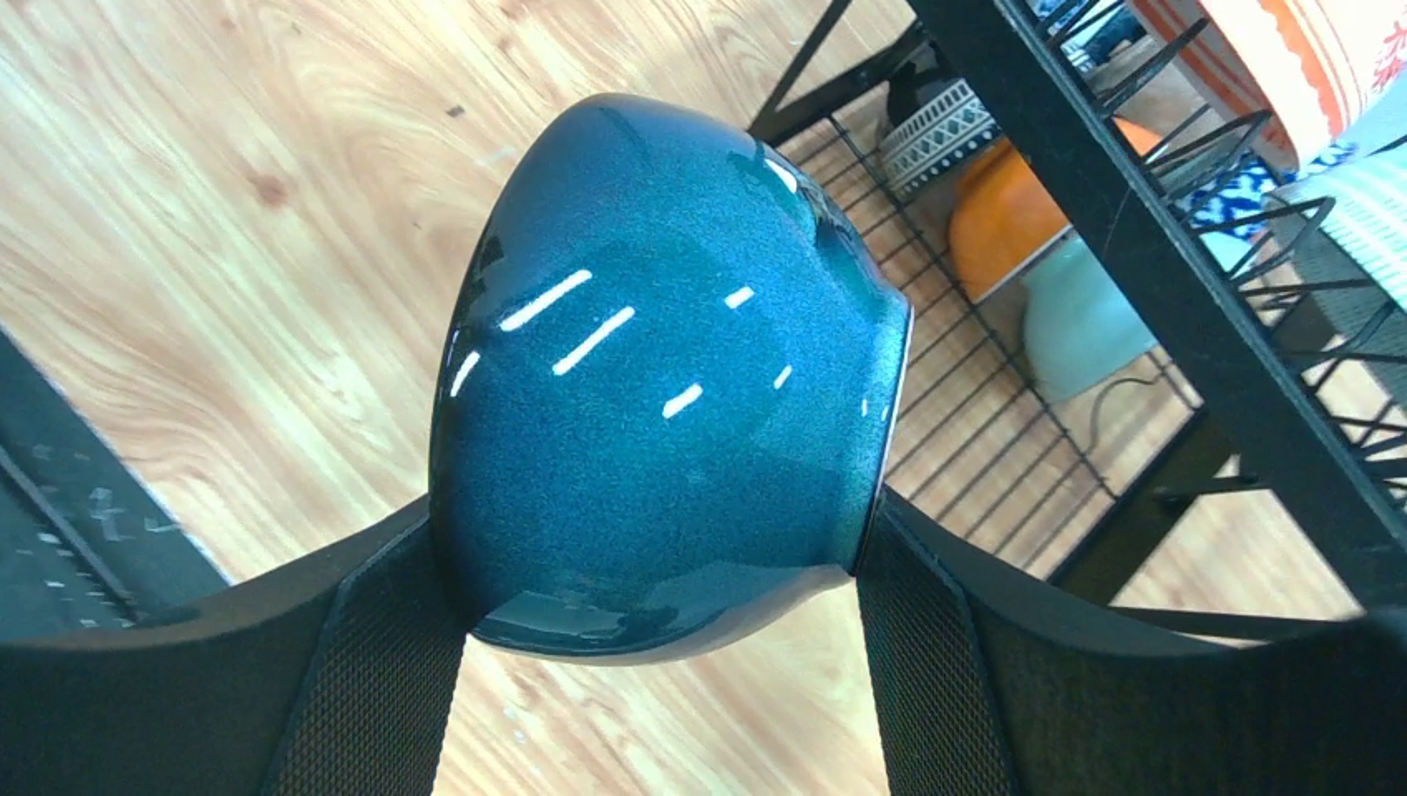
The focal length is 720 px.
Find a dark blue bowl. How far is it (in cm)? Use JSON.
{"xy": [666, 397], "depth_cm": 10.3}
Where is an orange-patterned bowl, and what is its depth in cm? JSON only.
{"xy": [1009, 223], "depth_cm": 34.4}
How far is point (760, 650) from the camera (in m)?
0.35
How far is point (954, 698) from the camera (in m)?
0.09
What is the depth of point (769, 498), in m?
0.11
